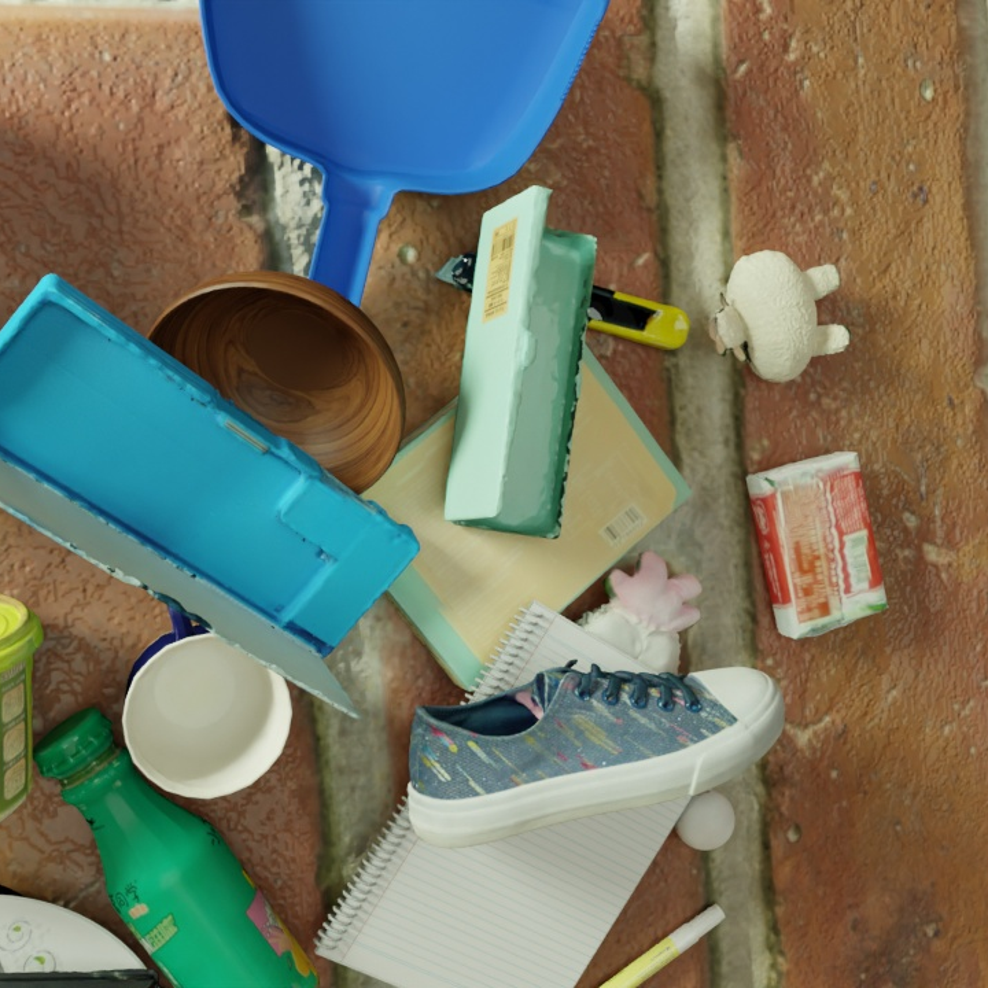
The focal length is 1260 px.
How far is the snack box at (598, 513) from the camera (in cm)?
77.9
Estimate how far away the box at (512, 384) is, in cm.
71.4
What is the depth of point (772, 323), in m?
0.806
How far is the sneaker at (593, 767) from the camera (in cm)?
72.5
